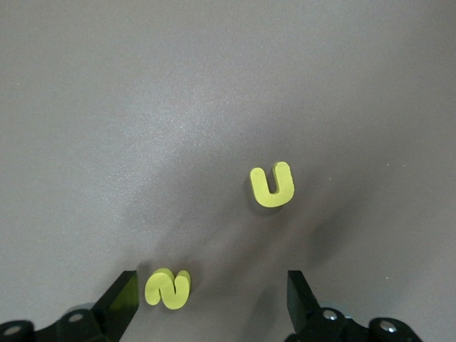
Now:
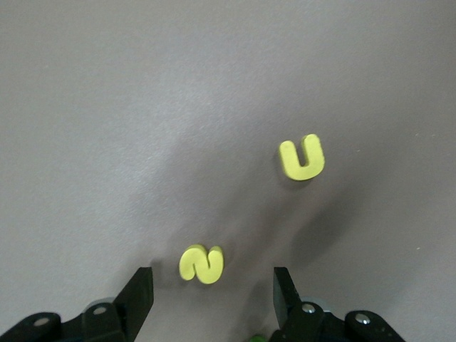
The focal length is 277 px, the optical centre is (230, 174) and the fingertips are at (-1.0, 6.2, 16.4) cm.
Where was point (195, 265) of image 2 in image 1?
[160, 290]
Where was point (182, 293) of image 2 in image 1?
[148, 318]
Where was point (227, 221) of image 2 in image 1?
[196, 246]
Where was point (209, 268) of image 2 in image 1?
[174, 294]
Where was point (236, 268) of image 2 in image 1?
[205, 292]
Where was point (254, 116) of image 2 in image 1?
[227, 141]
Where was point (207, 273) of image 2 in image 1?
[173, 299]
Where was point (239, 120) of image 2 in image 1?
[212, 145]
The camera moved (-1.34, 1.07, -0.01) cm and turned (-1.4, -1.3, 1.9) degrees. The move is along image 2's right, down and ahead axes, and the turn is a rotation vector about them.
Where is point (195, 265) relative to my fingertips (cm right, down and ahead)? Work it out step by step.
Same point in image 1: (160, 290)
Lens distortion: small
Corrected for the turn = (160, 290) rotated by (1.4, 1.3, -1.9) degrees = (171, 284)
Shift in x = 171 - 195 = -24 px
Pixels from centre = 171 - 230 = -59 px
Depth = (focal length * move right - pixels from centre * move ahead) / shift = (277 * (-1.34) - (-59) * (-0.01)) / (-24) = (-371.18 - 0.59) / (-24) = -371.77 / (-24) = 15.5 cm
Right of the camera = (x - centre x) * depth / focal length = (195 - 230) * 15.5 / 277 = -2.0 cm
Down from the camera = (y - centre y) * depth / focal length = (265 - 174) * 15.5 / 277 = 5.1 cm
From the fingertips = (right, down, depth) - fingertips = (-2.0, 5.1, 15.5) - (-1.0, 6.2, 16.4) = (-1.0, -1.1, -0.9) cm
Between the fingers? maybe
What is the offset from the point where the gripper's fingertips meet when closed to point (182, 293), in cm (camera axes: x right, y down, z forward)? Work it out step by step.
Same point in image 1: (148, 318)
Lens distortion: small
Corrected for the turn = (148, 318) rotated by (1.4, 1.3, -1.9) degrees = (160, 311)
Shift in x = 160 - 182 = -22 px
Pixels from centre = 160 - 230 = -70 px
Depth = (focal length * move right - pixels from centre * move ahead) / shift = (277 * (-1.34) - (-70) * (-0.01)) / (-22) = (-371.18 - 0.7) / (-22) = -371.88 / (-22) = 16.9 cm
Right of the camera = (x - centre x) * depth / focal length = (182 - 230) * 16.9 / 277 = -2.9 cm
Down from the camera = (y - centre y) * depth / focal length = (293 - 174) * 16.9 / 277 = 7.3 cm
From the fingertips = (right, down, depth) - fingertips = (-2.9, 7.3, 16.9) - (-1.0, 6.2, 16.4) = (-1.9, 1.1, 0.5) cm
Between the fingers? maybe
